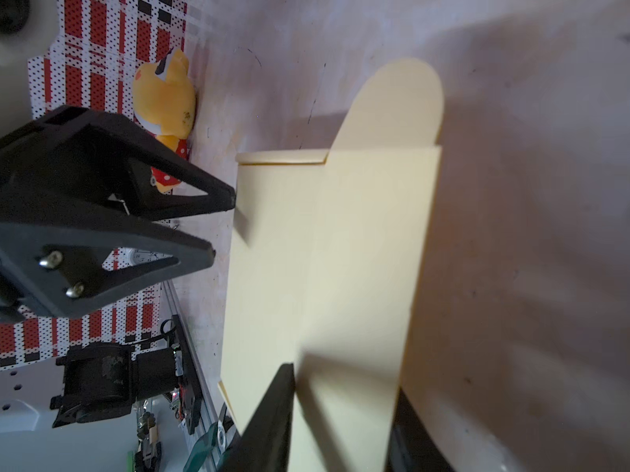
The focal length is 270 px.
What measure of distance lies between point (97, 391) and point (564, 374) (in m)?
0.46

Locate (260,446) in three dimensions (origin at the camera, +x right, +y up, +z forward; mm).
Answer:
(-12, -45, 63)

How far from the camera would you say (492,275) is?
0.09m

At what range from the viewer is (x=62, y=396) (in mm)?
334

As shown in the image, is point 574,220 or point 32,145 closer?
point 574,220

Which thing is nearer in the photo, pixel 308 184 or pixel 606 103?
pixel 606 103

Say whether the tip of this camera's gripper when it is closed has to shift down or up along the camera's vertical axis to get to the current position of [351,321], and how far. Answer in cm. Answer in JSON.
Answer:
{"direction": "up", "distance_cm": 2.5}

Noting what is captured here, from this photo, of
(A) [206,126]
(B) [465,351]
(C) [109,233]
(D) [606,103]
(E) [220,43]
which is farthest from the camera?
(A) [206,126]

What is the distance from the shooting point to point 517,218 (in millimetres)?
81

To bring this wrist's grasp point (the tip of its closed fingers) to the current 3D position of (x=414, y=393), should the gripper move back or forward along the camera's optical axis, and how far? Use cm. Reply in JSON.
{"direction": "forward", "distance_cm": 1.7}

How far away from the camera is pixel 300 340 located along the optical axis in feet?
0.31

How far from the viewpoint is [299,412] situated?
93 mm

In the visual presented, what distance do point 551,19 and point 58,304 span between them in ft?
0.72

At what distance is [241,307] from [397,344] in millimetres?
114

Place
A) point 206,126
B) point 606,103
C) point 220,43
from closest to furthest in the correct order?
point 606,103 < point 220,43 < point 206,126

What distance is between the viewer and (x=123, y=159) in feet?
0.52

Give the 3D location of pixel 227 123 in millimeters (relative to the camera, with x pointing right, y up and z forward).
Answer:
(-101, 124, 313)

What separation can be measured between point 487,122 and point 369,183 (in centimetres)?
5.2

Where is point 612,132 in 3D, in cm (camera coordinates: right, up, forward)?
(7.6, 2.5, 6.3)

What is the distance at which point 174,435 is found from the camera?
524mm

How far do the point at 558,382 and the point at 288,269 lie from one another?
0.316 ft

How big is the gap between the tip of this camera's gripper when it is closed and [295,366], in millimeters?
12

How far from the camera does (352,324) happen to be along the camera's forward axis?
0.08 m

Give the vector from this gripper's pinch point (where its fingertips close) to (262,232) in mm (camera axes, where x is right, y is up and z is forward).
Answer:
(-31, 50, 43)

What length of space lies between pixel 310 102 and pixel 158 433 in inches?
32.16

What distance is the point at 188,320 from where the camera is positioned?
17.88 inches

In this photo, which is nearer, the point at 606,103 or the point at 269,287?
the point at 606,103
